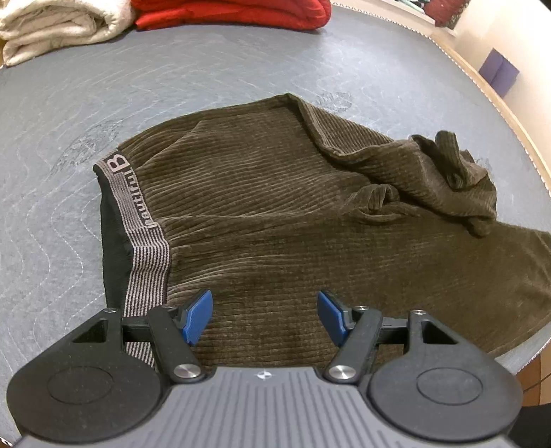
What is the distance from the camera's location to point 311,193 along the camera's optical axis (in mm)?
321

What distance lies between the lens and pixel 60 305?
0.704 ft

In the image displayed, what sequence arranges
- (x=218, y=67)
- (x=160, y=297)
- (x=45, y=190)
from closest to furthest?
(x=160, y=297) → (x=45, y=190) → (x=218, y=67)

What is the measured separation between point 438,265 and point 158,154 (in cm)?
40.0

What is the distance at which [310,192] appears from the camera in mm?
322

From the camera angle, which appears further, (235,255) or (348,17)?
(348,17)

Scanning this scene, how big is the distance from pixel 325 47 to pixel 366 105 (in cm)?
29.2

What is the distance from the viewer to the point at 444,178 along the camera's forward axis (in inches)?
15.09

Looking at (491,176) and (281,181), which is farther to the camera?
(491,176)

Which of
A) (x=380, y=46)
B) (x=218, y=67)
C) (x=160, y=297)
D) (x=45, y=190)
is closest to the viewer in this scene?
(x=160, y=297)

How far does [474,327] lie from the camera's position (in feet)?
0.927

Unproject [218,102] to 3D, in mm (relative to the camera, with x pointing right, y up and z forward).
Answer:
(-94, 205, 409)

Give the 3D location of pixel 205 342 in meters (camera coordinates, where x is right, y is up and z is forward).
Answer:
(-0.065, -0.109, 0.223)

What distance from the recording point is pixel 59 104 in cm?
36.6

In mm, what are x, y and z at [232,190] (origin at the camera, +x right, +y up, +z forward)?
(-50, 39, 310)

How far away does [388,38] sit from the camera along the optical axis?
2.775 feet

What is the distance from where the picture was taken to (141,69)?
0.443 m

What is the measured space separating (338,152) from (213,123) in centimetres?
18.3

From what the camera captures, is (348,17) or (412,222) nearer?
(412,222)

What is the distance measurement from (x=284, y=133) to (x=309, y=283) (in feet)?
0.739

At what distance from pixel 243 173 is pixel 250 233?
8.6 centimetres

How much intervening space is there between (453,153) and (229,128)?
353 millimetres

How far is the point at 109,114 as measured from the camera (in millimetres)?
363
